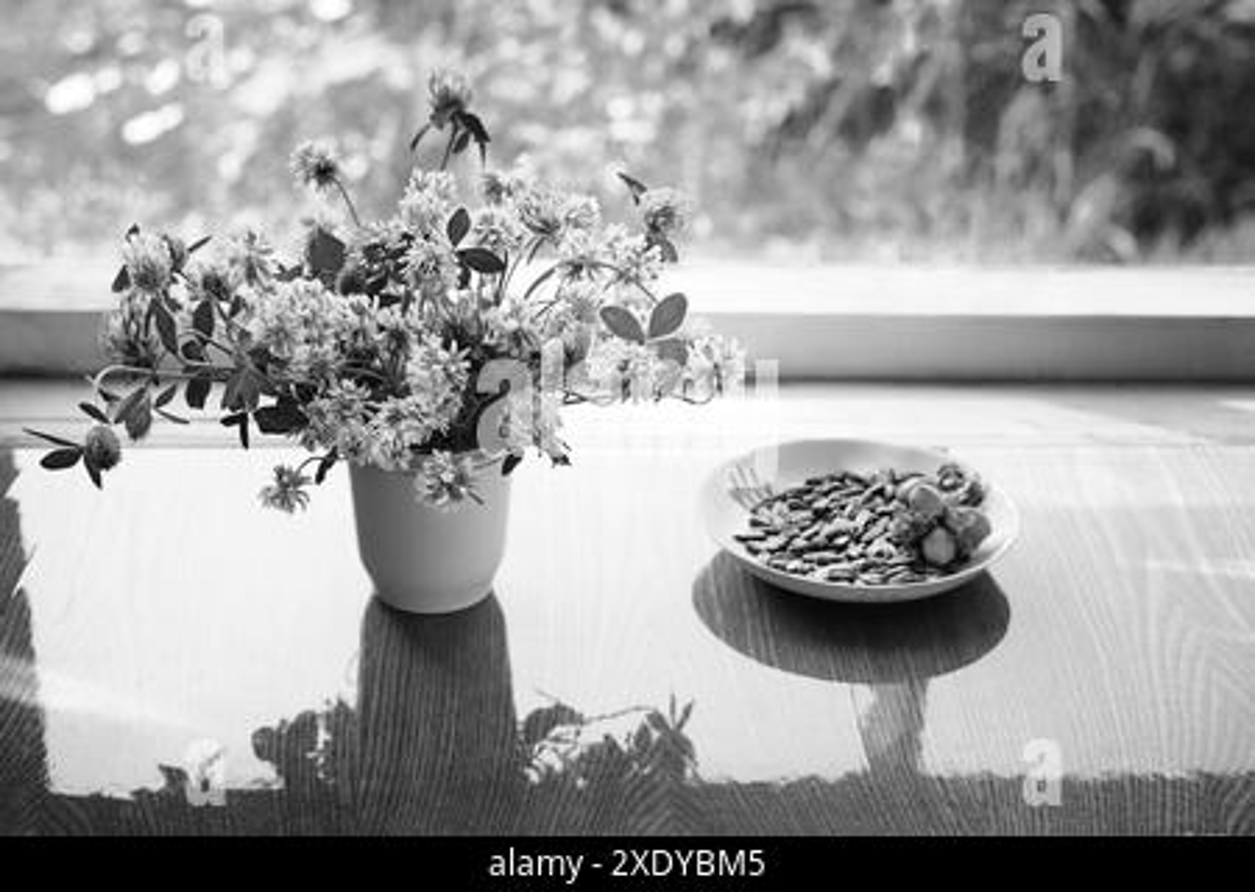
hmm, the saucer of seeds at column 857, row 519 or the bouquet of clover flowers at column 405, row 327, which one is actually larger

The bouquet of clover flowers.

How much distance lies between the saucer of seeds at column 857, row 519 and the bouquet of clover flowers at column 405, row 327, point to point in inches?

10.7 inches.

